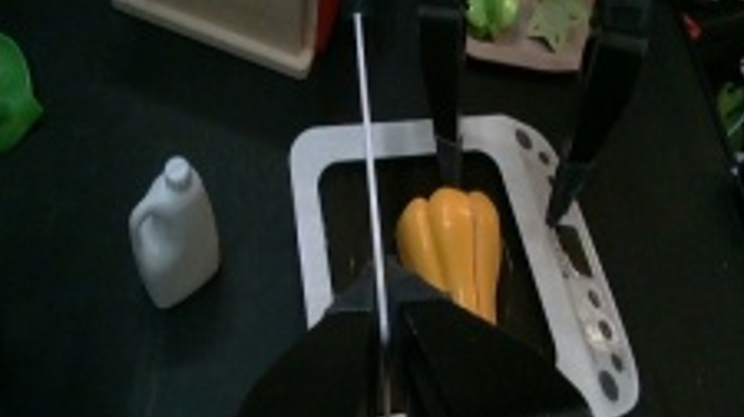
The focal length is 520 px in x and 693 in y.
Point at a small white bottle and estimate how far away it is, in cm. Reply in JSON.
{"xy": [173, 230], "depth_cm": 25.3}
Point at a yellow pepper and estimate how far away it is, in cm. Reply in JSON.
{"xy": [451, 239], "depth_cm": 24.8}
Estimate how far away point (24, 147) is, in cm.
31.5
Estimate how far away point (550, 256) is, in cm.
31.2
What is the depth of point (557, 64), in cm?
41.2
